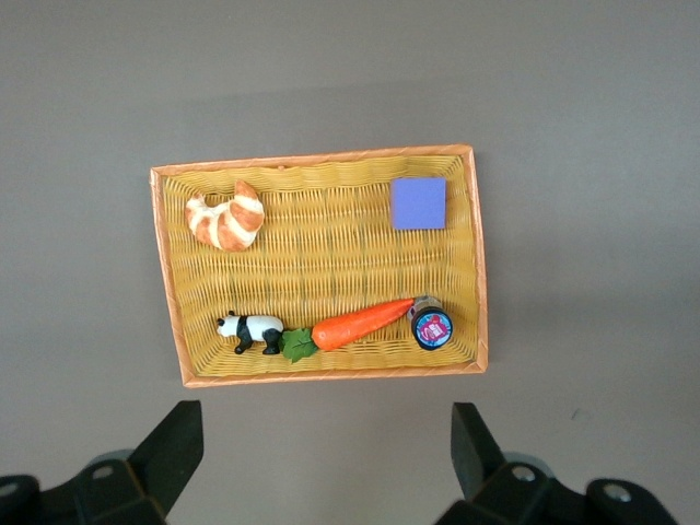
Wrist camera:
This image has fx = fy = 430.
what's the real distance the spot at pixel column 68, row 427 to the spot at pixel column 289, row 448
~33.7 centimeters.
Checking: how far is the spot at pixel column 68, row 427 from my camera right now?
~63.6 centimeters.
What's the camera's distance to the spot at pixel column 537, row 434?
~61.7 centimeters.
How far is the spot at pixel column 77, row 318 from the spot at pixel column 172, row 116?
~32.4 centimeters.
